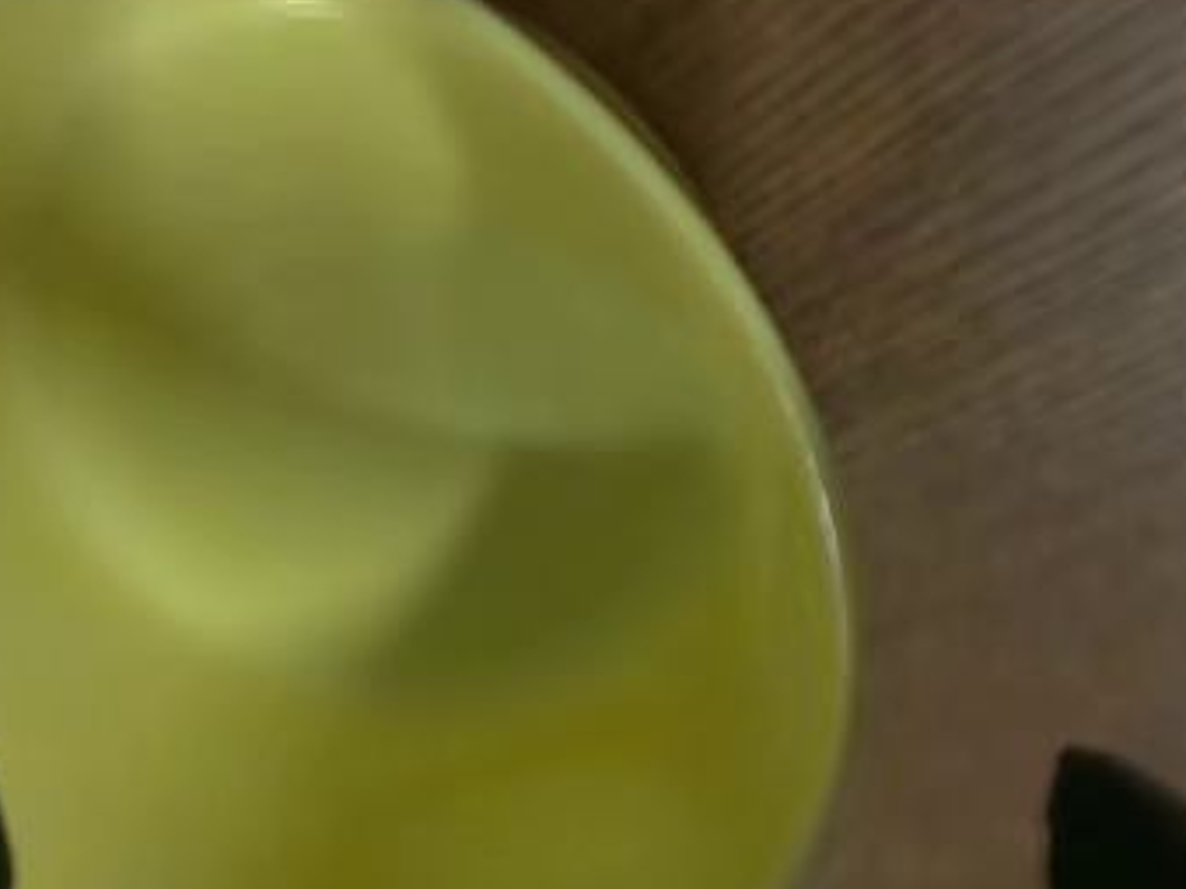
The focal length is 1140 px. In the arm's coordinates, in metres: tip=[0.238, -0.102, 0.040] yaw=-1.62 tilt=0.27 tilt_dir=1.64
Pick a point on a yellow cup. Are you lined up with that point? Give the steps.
Yellow cup: pixel (197, 421)
Where the gripper would land: (609, 518)
Gap right in the image ≈ -0.055 m
Gap up in the image ≈ 0.005 m
Image right, in the arm's axes = (cos(yaw), sin(yaw)) = (cos(-1.62), sin(-1.62)) = (-0.049, -0.999)
Image up, in the arm's axes = (-sin(yaw), cos(yaw)) = (0.999, -0.049)
Move = gap right × image right + gap up × image up = -0.055 × (-0.049, -0.999) + 0.005 × (0.999, -0.049) = (0.008, 0.055) m
Goal = tip + move = (0.238, -0.102) + (0.008, 0.055) = (0.246, -0.047) m
Distance to move = √(0.008² + 0.055²) = 0.056 m
Lined up (within 0.02 m)? 0.056 ≥ 0.02, so no
